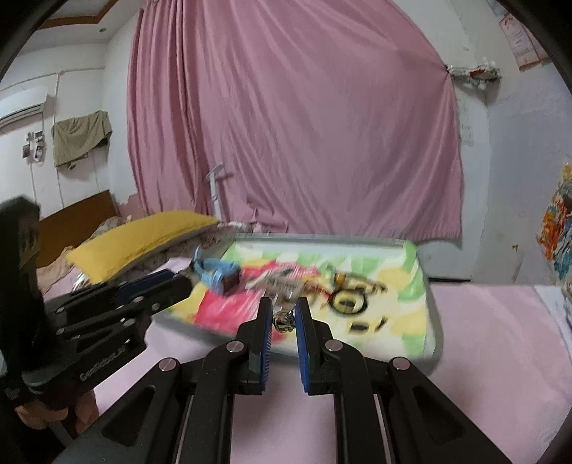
> How far is the spot at x=332, y=294 from the spot at x=327, y=240?
[A] 13.3cm
[B] 8.5cm
[A] 13.3cm
> Work out how far the spot at x=212, y=70 is from the camera's viewpoint.
[A] 101.7cm
[B] 69.6cm
[A] 101.7cm
> Let me know the depth of the spot at x=327, y=240.
[A] 39.8cm
[B] 73.1cm
[A] 39.8cm
> From the camera, how far is the spot at x=317, y=105?
[A] 336.9cm
[B] 181.8cm
[C] 52.9cm
[D] 98.1cm
[D] 98.1cm
> am i right that the spot at x=289, y=155 is further from camera than the spot at x=332, y=294
[A] Yes
[B] No
[A] Yes
> Give me the depth of the spot at x=117, y=141.
[A] 88.4cm
[B] 163.6cm
[C] 25.8cm
[D] 47.8cm
[B] 163.6cm
